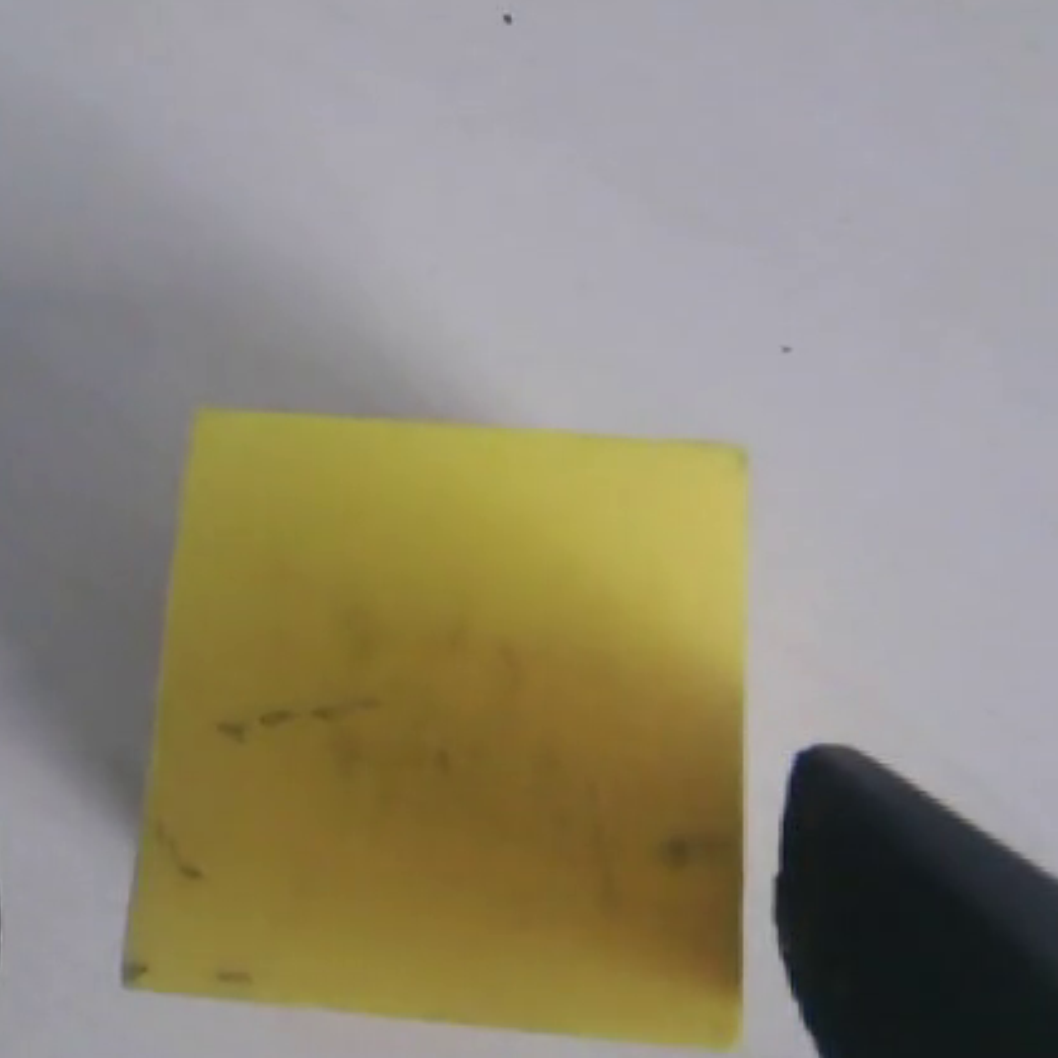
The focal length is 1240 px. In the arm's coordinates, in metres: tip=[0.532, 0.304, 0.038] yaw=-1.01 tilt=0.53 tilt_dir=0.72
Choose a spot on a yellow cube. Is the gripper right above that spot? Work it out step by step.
Yellow cube: at (444, 794)
Going straight down, the gripper lands at: (389, 845)
Offset right in the picture ~ 0.005 m
Offset up in the picture ~ 0.005 m
Picture right, in the arm's axes = (cos(yaw), sin(yaw)) = (cos(-1.01), sin(-1.01)) = (0.532, -0.847)
Picture up, in the arm's axes = (-sin(yaw), cos(yaw)) = (0.847, 0.532)
Move = offset right * picture right + offset up * picture up = 0.005 * (0.532, -0.847) + 0.005 * (0.847, 0.532) = (0.007, -0.002) m
Target = tip + move = (0.532, 0.304) + (0.007, -0.002) = (0.539, 0.302) m
Distance to move = sqrt(0.007**2 + (-0.002)**2) = 0.007 m
Lined up (within 0.02 m)? 0.007 < 0.02, so yes
